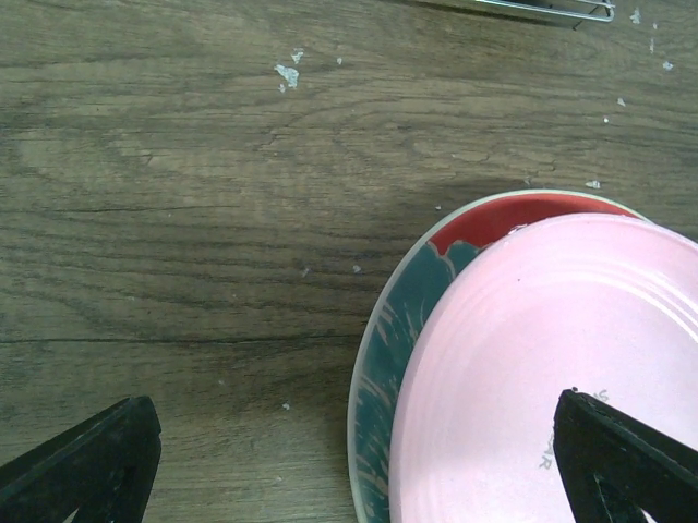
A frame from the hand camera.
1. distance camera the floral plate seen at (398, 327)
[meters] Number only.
0.176
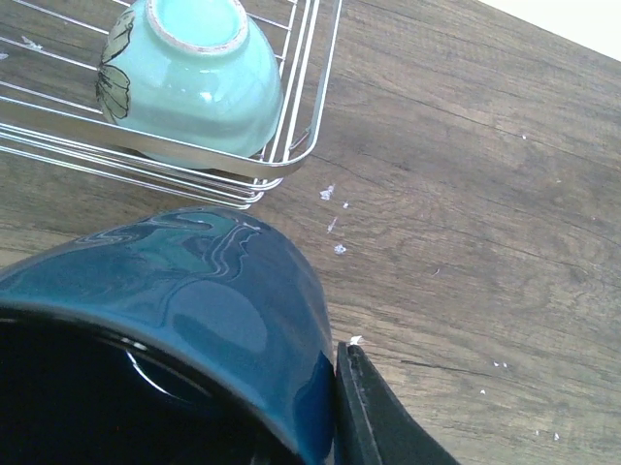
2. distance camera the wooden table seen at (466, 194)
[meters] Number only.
0.333
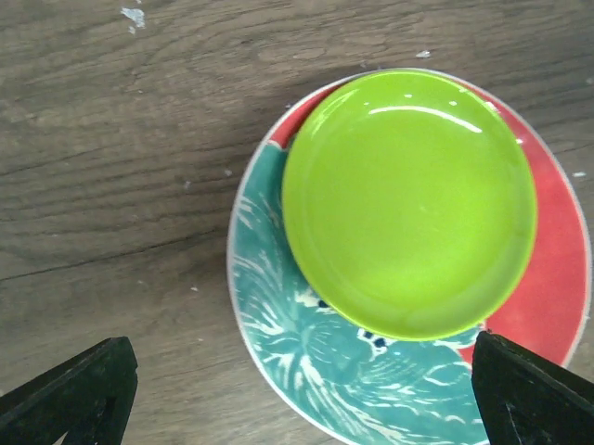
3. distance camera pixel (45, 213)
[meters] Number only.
0.204
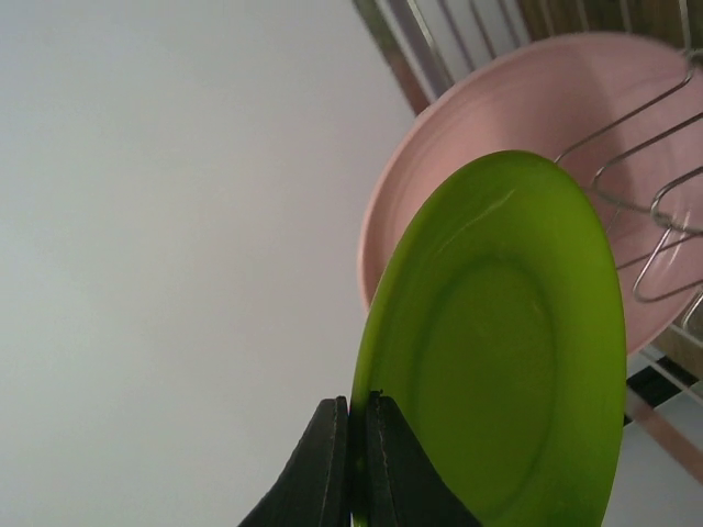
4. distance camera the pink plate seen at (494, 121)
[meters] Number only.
0.195
